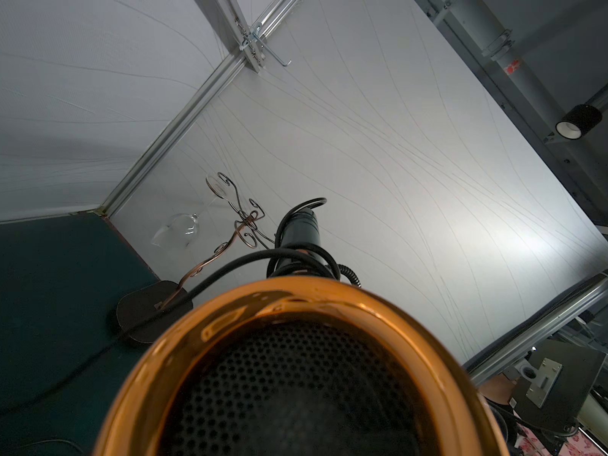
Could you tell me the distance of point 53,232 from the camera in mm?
529

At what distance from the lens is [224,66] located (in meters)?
0.629

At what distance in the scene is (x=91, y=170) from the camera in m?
0.564

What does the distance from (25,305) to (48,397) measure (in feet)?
0.487

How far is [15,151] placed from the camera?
15.58 inches

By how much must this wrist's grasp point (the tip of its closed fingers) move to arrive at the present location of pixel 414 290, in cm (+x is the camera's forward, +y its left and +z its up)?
(62.7, -30.6, -11.4)

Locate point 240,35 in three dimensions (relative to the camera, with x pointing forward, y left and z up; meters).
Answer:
(0.504, 0.130, 0.365)

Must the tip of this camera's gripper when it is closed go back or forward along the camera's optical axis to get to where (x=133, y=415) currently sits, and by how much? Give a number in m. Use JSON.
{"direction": "back", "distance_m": 0.046}

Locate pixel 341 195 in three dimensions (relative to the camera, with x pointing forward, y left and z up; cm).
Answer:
(69.3, -9.9, 8.3)

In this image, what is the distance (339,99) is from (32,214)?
73.5 cm

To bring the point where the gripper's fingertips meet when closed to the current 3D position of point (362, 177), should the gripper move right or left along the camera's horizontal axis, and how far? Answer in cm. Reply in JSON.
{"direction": "right", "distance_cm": 15.8}

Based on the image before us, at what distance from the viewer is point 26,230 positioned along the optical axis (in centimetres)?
48.4

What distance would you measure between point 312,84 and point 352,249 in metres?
0.423

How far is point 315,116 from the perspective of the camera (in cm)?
66.5

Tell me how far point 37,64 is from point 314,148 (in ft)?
1.716

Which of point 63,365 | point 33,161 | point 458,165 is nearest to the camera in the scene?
point 63,365

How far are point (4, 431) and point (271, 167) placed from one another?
0.614 meters

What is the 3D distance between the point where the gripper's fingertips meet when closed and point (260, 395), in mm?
39

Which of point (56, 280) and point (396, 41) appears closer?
point (56, 280)

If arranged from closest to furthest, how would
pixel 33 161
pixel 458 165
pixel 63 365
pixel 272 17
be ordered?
1. pixel 63 365
2. pixel 33 161
3. pixel 272 17
4. pixel 458 165

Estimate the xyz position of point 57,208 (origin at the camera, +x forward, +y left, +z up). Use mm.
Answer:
(564, 565, 41)

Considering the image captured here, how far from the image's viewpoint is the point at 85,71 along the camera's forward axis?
38.3cm

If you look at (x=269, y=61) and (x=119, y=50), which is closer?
(x=119, y=50)

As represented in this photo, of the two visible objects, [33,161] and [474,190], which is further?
[474,190]

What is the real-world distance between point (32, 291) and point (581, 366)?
3.655 feet

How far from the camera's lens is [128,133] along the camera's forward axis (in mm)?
567

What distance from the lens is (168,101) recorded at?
0.589 meters
